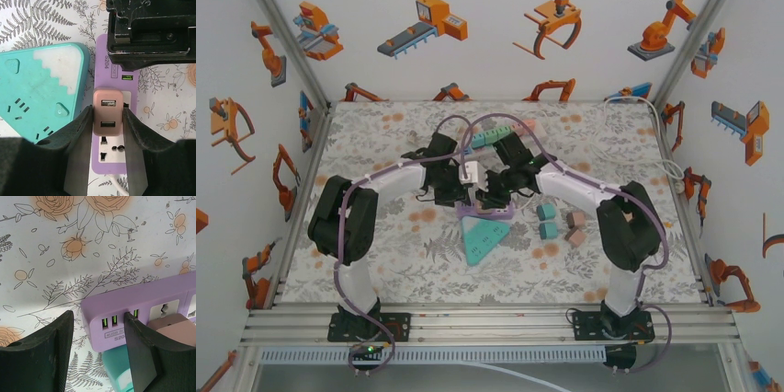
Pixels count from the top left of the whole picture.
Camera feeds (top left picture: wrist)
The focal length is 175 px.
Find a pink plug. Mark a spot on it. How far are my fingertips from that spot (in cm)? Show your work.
Where the fingertips would meet: pixel (107, 111), depth ≈ 14.9 cm
Pink plug: pixel (107, 102), depth ≈ 14.5 cm
Forward = object depth - fingertip depth = 14.5 - 14.9 = -0.4 cm
Right of the fingertips ≈ 0.0 cm
Down from the fingertips ≈ -0.8 cm
Total distance = √(forward² + right² + down²) = √((-0.4)² + 0.0² + (-0.8)²) = 0.9 cm
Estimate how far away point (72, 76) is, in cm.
17.2
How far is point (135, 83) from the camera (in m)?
0.185
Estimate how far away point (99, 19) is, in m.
0.215
